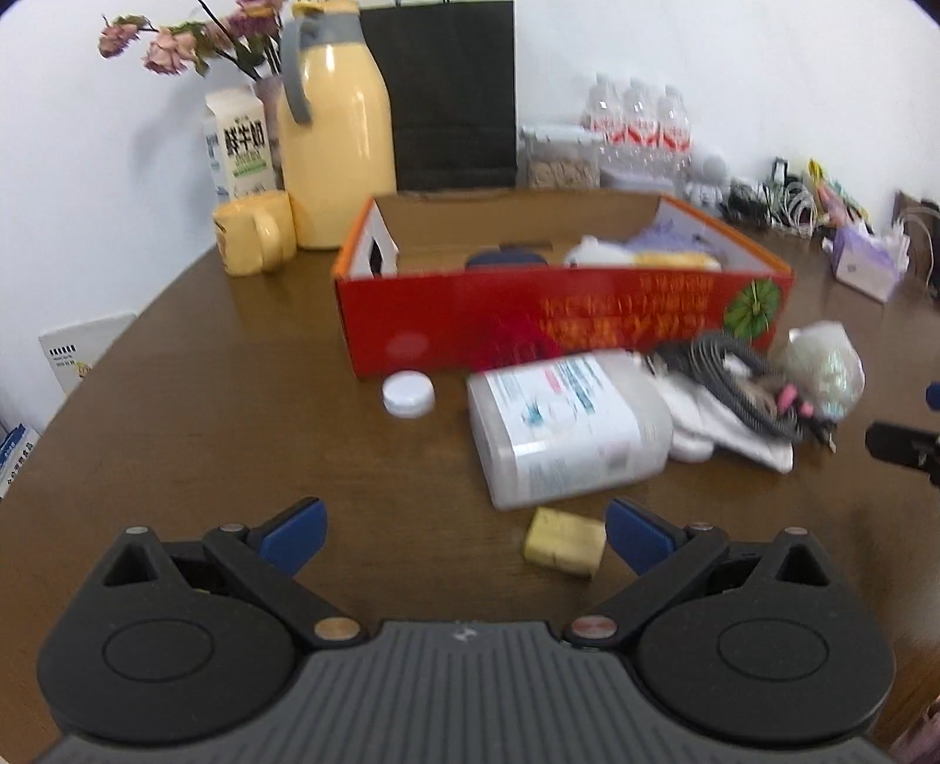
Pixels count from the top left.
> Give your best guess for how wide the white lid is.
Approximately 0.030 meters
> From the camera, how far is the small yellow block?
Approximately 0.166 meters
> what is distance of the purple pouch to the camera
Approximately 0.411 meters
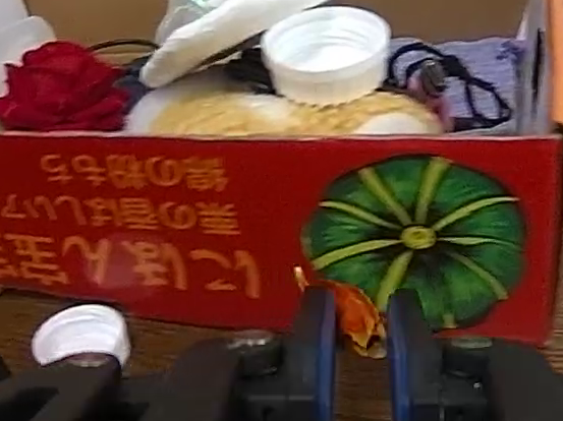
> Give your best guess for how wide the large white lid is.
Approximately 0.039 meters
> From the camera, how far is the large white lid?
Approximately 0.237 meters
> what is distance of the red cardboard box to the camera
Approximately 0.205 meters
